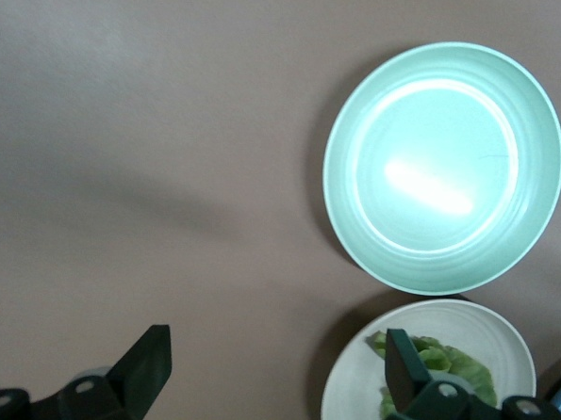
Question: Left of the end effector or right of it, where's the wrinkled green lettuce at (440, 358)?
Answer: Right.

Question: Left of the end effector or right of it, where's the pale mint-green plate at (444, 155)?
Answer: Right.

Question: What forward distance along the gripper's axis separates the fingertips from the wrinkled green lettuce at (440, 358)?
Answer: 15.2 centimeters.

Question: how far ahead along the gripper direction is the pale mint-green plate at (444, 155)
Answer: 14.8 centimeters.

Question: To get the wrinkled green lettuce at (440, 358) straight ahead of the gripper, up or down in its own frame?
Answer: Down.

